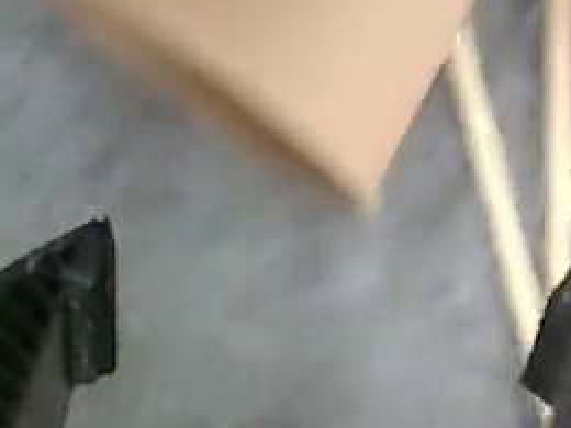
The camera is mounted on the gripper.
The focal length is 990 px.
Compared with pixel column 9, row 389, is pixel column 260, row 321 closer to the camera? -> No
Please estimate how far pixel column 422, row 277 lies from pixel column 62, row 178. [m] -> 0.098 meters
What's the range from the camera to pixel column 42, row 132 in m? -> 0.210 meters
